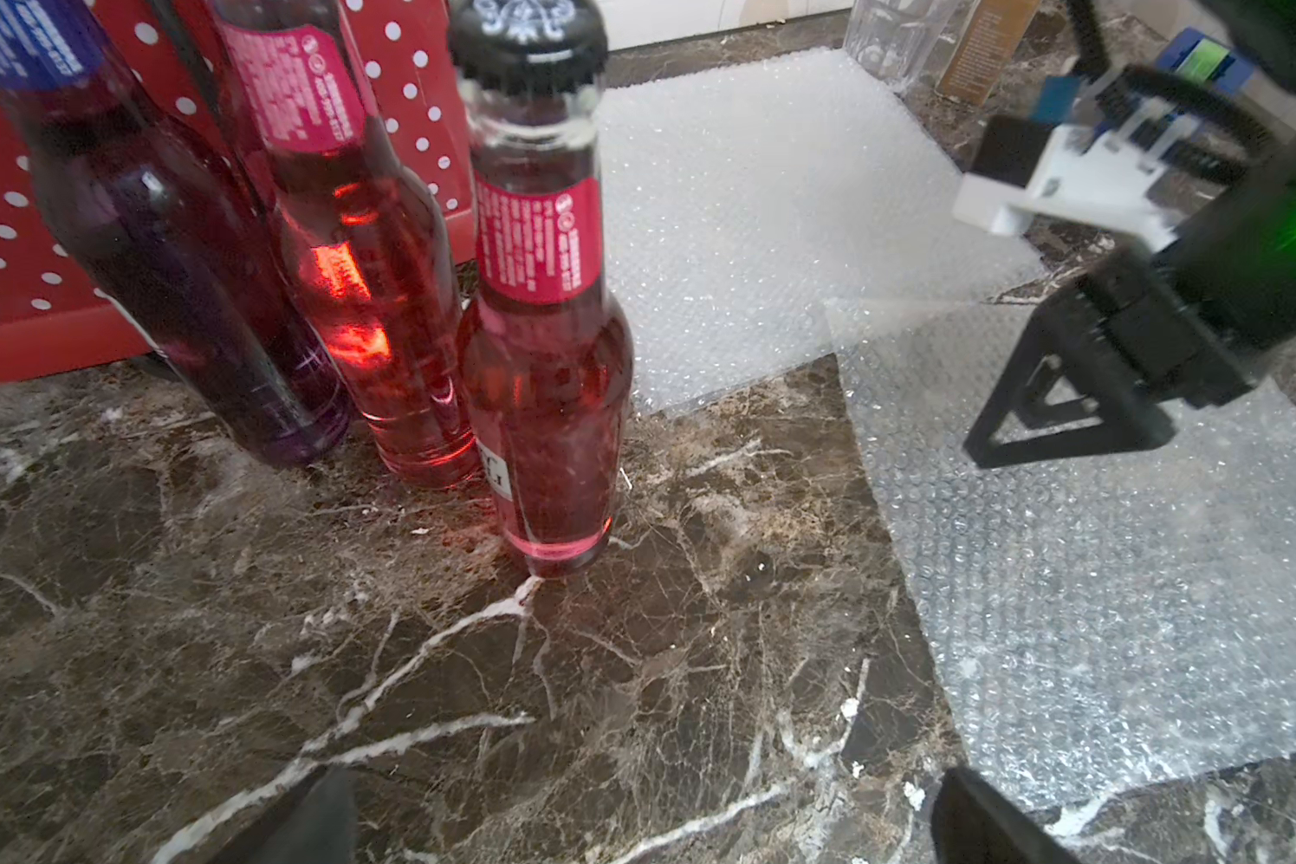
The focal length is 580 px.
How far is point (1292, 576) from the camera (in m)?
0.315
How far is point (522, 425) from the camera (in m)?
0.167
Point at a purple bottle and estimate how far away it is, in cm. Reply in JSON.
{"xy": [178, 245], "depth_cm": 18.4}
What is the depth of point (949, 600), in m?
0.289
